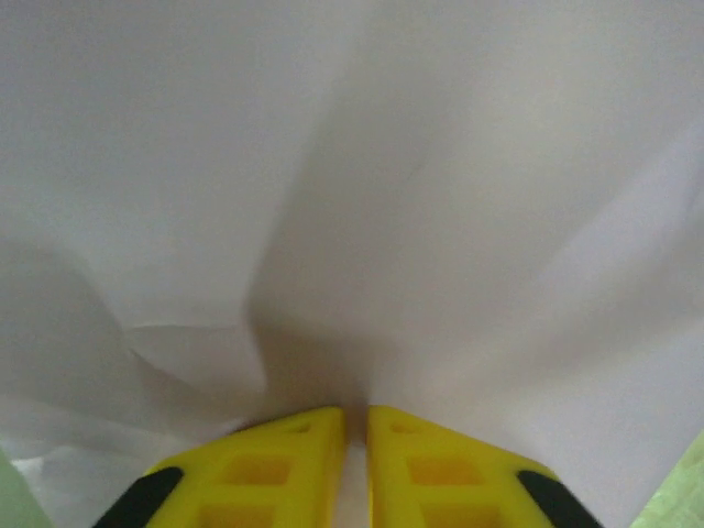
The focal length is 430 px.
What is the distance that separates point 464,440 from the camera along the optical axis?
75mm

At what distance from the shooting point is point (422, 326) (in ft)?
0.301

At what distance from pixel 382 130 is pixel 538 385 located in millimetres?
86

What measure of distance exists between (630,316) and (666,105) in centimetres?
5.3

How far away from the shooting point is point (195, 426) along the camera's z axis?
75 mm

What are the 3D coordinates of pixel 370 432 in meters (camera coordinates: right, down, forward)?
(0.005, 0.032, 0.085)

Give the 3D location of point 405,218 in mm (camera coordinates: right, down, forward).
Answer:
(11, -9, 79)

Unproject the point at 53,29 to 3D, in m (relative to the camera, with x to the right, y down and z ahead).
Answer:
(-0.032, -0.027, 0.048)

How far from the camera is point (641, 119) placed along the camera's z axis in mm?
98

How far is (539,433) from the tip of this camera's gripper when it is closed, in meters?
0.066

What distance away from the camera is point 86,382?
0.208 ft

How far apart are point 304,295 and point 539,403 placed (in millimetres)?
84

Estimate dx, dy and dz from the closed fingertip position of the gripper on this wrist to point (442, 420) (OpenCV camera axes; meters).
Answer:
(0.023, 0.004, 0.013)

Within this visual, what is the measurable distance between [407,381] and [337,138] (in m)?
0.055

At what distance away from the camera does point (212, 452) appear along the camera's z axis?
0.230 ft

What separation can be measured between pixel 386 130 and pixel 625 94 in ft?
0.200

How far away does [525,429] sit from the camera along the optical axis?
12.3 centimetres

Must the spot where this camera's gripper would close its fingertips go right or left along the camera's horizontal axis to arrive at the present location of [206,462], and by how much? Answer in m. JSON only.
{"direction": "left", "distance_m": 0.022}

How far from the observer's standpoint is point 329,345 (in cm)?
8.2

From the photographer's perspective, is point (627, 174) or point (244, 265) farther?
point (627, 174)

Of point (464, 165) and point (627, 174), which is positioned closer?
point (464, 165)

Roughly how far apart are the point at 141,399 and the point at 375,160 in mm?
54

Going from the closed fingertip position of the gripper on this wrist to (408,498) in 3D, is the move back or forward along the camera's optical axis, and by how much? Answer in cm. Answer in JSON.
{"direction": "back", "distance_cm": 3.5}

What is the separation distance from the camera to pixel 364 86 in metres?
0.067
